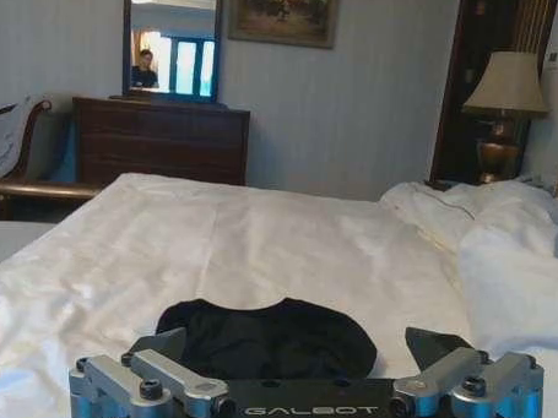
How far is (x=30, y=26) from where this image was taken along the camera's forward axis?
3391 millimetres

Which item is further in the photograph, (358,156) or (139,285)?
(358,156)

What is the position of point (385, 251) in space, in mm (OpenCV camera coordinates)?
(249, 101, 1135)

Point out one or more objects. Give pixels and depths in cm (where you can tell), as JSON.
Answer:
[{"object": "duvet", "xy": [245, 234], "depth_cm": 120.8}, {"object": "black t-shirt", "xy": [269, 337]}]

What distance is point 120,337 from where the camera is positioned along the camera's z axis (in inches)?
25.78

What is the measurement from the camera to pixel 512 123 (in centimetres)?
263.2

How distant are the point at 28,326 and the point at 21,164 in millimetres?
2606

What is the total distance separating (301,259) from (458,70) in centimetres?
311.6

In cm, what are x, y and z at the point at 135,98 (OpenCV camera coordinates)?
(-101.3, -77.7, 342.3)

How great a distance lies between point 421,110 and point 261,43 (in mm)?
1346

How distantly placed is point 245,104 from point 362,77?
91.4 cm

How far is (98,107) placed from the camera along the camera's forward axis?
10.243 feet

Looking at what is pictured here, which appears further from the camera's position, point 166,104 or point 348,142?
point 348,142

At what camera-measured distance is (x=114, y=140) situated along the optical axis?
3175 mm

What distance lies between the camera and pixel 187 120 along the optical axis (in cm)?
319.6

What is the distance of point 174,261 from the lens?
3.144 ft

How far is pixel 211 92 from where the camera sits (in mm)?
3611

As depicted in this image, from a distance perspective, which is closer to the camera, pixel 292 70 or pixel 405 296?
pixel 405 296
